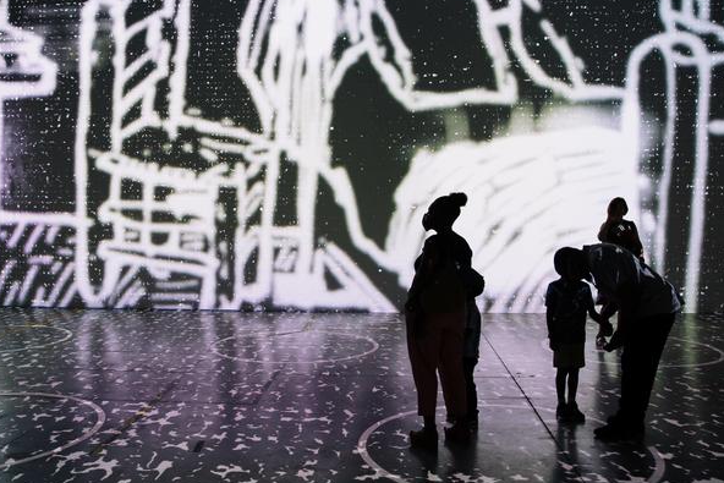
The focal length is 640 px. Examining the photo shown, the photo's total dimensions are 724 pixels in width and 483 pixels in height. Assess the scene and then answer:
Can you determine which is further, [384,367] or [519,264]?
[519,264]

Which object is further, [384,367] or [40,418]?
[384,367]

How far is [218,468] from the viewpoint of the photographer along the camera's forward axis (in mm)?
2459

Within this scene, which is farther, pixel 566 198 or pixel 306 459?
pixel 566 198

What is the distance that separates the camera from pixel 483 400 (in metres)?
3.44

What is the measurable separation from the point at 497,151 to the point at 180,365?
3.81 metres

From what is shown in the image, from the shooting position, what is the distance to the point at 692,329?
562 centimetres

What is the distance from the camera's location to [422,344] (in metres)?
2.65

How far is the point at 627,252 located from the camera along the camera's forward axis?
9.30 feet

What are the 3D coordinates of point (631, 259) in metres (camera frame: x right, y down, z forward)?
(1.15, 0.08, 2.81)

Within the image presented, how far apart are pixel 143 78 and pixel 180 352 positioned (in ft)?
11.0

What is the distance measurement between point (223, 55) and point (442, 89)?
227 centimetres

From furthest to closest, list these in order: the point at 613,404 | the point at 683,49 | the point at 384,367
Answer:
the point at 683,49
the point at 384,367
the point at 613,404

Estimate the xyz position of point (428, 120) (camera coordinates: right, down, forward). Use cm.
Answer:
(67, -122, 648)

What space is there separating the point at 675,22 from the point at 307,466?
19.4 ft

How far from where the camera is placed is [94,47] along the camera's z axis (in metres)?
6.60

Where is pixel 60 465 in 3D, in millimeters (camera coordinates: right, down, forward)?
(-1170, 867, 2465)

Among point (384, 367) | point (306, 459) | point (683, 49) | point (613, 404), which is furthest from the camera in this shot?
point (683, 49)

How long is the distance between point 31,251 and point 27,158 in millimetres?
984

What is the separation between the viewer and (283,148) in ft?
21.3

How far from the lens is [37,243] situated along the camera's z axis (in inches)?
262

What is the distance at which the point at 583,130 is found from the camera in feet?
21.1

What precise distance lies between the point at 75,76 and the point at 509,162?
15.1 ft
